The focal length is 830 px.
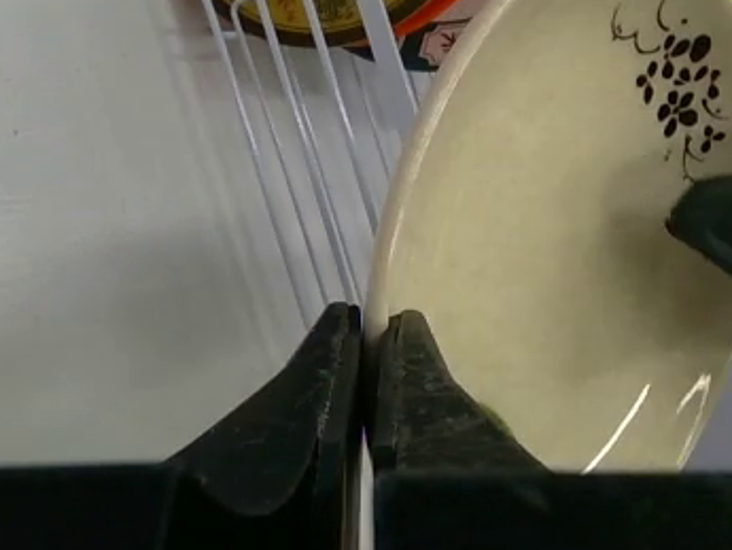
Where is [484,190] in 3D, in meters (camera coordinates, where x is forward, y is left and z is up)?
(0.173, -0.025, 0.018)

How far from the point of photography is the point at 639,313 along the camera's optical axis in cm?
21.8

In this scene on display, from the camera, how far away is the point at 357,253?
462 millimetres

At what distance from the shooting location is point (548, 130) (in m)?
0.18

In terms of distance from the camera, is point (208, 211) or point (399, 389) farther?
point (208, 211)

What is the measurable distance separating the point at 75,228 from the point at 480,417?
0.834 ft

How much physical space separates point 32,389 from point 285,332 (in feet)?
0.45

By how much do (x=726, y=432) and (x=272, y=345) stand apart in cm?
50.5

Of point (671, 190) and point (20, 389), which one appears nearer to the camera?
point (671, 190)

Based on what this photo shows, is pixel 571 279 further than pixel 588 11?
Yes

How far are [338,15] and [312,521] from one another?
34.3 centimetres

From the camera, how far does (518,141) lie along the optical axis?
0.18m

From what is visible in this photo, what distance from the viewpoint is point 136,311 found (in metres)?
0.33

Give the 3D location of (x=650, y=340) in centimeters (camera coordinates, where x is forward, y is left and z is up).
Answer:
(22.2, -7.7, -1.8)

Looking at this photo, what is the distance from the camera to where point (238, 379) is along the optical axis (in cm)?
37.1

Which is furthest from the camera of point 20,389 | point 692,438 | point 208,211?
point 208,211

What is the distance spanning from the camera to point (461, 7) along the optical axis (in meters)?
0.41

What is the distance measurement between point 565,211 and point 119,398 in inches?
7.71

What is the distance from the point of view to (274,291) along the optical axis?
40.1cm

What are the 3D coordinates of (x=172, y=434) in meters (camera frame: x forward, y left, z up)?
(0.336, 0.076, -0.062)

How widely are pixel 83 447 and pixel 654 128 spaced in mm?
221

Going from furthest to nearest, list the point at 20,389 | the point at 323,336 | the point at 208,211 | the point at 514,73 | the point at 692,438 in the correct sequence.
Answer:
the point at 208,211
the point at 20,389
the point at 692,438
the point at 514,73
the point at 323,336

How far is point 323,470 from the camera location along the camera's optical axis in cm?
8.1
